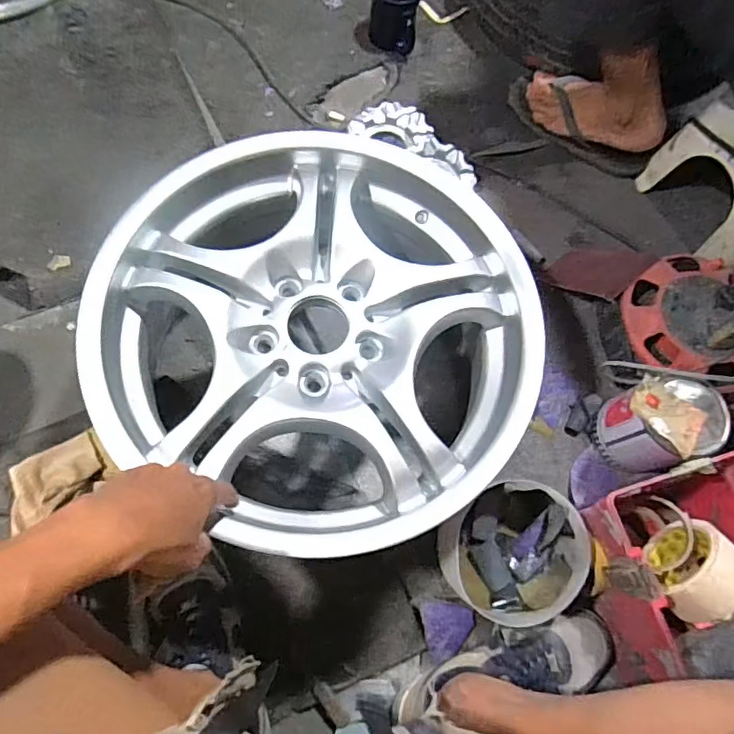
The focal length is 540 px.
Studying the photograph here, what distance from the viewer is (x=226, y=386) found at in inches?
20.87

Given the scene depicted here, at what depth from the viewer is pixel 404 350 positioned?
0.565m

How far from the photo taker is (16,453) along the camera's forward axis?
0.675 metres

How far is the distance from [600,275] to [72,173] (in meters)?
0.793

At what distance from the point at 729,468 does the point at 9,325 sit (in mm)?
929

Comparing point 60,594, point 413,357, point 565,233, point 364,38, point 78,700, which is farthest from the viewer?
point 364,38

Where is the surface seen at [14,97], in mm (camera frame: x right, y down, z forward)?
(-577, -442, 874)

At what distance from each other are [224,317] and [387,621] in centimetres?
40.1

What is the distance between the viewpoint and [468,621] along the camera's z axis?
0.660 metres

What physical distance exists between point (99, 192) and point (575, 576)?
32.16 inches

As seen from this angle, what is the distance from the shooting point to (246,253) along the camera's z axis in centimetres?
59.2

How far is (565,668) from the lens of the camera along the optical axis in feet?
2.036

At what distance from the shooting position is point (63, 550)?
29.6 cm

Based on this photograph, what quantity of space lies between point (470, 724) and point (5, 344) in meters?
0.725

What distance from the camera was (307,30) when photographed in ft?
3.098

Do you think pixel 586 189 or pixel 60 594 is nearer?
pixel 60 594

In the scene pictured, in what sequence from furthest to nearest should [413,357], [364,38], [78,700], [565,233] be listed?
1. [364,38]
2. [565,233]
3. [413,357]
4. [78,700]

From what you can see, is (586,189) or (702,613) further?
(586,189)

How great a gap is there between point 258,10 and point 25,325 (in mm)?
671

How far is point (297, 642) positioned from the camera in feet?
2.067

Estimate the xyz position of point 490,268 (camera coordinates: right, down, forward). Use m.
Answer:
(0.138, -0.111, 0.615)

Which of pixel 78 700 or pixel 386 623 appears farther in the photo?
pixel 386 623

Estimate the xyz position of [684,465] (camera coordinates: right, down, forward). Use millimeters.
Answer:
(338, 105, 591)
